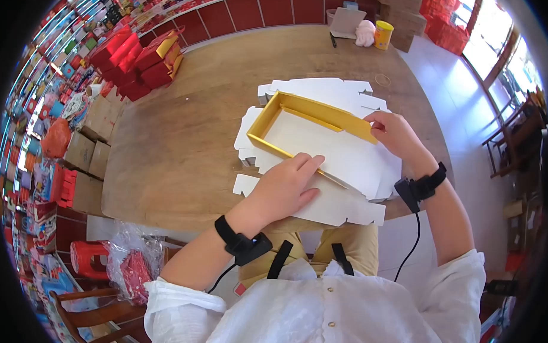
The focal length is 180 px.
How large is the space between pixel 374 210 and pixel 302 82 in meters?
0.367

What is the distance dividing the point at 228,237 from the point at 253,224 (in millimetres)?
43

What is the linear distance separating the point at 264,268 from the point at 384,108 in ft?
1.740

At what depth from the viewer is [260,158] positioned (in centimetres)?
39.4

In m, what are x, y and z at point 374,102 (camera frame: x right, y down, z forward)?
(0.260, -0.179, 0.400)

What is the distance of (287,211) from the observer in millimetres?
276

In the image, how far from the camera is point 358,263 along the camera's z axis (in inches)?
17.10

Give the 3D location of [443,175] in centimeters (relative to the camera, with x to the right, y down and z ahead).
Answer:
(27.7, 0.6, 20.3)

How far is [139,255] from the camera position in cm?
60.7

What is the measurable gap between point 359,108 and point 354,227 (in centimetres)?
37.0

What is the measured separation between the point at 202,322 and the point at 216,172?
0.342m

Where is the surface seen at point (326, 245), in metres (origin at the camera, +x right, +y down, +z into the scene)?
(0.170, 0.242, 0.545)

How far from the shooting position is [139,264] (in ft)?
1.912

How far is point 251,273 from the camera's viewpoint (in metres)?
0.448

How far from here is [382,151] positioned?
34.0cm

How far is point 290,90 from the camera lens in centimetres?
44.7

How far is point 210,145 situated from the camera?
0.472 meters

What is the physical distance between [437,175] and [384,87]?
37.8cm

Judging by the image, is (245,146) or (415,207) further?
(245,146)
